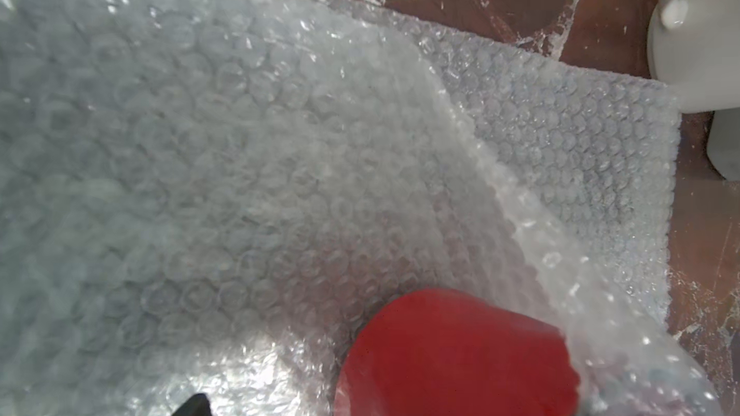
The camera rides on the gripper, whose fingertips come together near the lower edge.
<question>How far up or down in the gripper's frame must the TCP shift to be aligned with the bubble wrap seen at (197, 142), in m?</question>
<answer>0.053 metres up</answer>
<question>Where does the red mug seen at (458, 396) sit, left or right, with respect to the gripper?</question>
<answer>Right</answer>
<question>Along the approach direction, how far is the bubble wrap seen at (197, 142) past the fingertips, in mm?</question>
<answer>Approx. 52 millimetres</answer>
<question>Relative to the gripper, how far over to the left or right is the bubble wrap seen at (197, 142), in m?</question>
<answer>0.059 metres to the left</answer>
